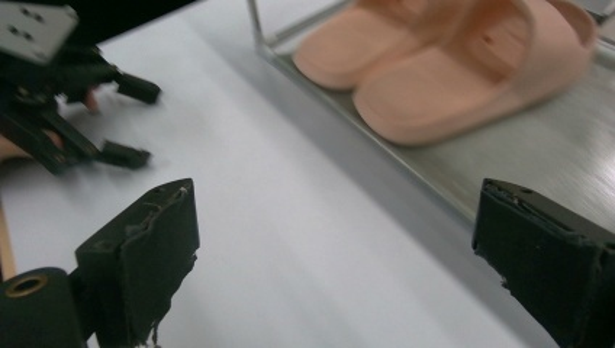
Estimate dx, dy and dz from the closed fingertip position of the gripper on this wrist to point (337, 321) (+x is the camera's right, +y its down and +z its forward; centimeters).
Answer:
(1.2, 9.5, 10.3)

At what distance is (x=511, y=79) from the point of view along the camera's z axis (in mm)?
260

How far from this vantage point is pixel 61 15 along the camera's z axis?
0.757 feet

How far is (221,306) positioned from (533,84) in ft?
1.030

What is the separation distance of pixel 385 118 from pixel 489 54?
145 millimetres

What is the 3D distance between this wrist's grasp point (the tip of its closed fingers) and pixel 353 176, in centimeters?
16.6

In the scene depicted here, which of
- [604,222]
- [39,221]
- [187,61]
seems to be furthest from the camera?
[187,61]

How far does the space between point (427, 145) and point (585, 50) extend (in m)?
0.169

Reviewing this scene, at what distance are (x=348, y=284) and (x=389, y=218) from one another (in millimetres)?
62

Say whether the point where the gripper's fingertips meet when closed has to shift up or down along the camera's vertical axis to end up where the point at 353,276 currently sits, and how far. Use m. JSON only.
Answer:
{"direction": "down", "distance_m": 0.069}

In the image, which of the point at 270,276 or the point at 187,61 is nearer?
the point at 270,276

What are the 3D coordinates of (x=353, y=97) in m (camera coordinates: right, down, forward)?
(0.046, -0.076, 0.316)

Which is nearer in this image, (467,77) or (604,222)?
(604,222)

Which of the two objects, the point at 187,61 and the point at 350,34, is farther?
the point at 187,61

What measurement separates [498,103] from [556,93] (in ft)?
0.243

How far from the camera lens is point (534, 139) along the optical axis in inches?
10.96

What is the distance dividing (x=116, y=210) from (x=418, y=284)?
254 mm

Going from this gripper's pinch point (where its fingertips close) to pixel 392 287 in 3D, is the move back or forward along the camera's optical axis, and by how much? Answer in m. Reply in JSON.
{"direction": "forward", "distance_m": 0.112}

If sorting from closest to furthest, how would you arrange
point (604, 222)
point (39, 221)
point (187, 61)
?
point (604, 222)
point (39, 221)
point (187, 61)

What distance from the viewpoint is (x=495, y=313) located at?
0.210 meters

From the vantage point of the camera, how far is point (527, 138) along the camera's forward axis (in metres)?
0.280

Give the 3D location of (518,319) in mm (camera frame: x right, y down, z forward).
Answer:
(140, 97, 207)

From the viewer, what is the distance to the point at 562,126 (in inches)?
11.15

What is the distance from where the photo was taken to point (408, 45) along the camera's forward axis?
323 mm

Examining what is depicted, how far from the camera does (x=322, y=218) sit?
0.257 metres

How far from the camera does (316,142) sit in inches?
11.71

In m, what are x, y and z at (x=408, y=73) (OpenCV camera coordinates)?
(0.094, -0.093, 0.291)
